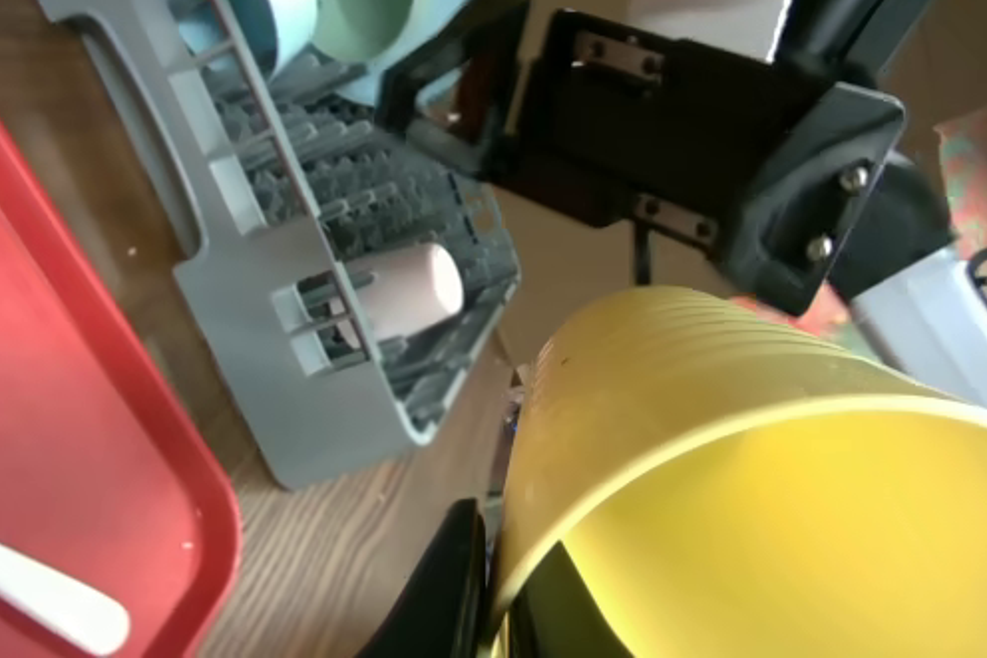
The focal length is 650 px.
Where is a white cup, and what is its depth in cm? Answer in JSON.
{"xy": [410, 297], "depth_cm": 46.8}
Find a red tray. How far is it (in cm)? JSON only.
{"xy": [16, 390], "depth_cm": 27.9}
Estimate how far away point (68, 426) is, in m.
0.297
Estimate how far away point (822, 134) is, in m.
0.155
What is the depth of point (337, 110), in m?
0.600
